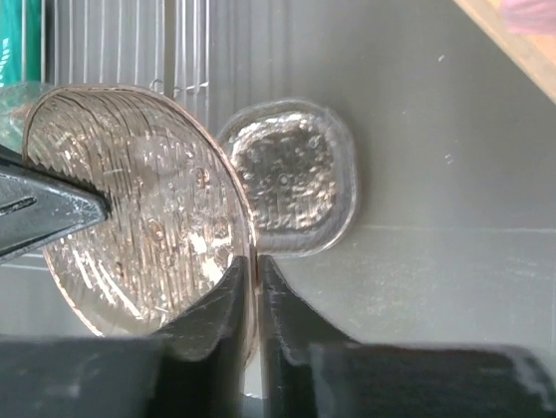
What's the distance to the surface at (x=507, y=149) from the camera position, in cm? ~31.5 cm
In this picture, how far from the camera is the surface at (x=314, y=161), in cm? ~36.1 cm
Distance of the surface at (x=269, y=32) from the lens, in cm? ~40.4 cm
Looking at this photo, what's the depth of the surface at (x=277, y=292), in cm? ~10.4 cm
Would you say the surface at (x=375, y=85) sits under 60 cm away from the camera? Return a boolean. true
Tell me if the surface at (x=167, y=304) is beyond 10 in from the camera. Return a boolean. false
